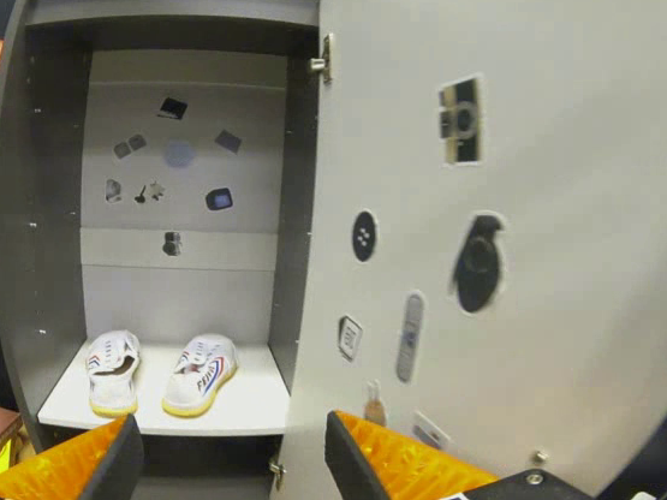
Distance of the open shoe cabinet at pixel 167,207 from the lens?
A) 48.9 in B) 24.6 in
B)
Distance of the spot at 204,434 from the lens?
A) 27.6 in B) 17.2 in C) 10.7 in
B)
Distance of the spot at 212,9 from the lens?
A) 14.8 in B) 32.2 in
A)
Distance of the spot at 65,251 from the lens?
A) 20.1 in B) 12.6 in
A)
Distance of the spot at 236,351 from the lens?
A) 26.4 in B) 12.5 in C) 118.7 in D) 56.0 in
A)
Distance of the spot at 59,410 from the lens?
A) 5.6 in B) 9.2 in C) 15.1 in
C)
